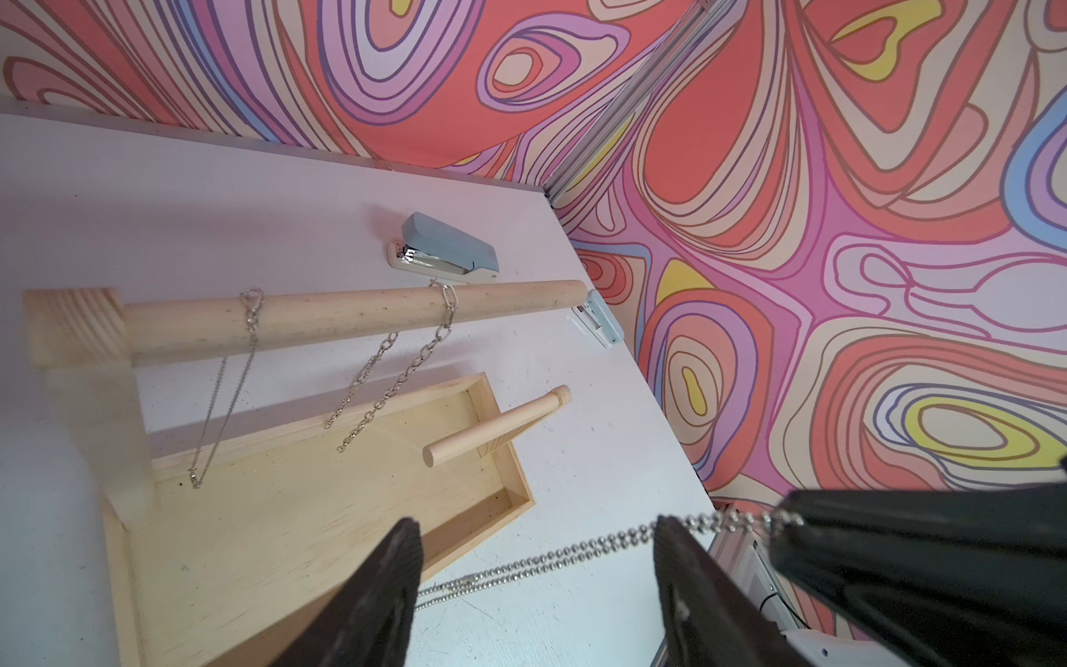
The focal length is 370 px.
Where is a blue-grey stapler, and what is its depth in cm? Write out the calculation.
Location: (442, 253)
Edges: (402, 239), (498, 265)
Span in the image = sqrt((498 - 402)^2 + (265 - 239)^2) = 99 px
True span ≈ 13.8 cm
Depth = focal length * true span / span in the image = 370 * 13.8 / 99 = 51.6 cm
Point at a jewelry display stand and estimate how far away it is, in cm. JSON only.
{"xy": [231, 557], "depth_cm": 26.6}
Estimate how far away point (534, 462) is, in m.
0.474
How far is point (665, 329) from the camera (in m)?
0.762
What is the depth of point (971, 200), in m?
0.473
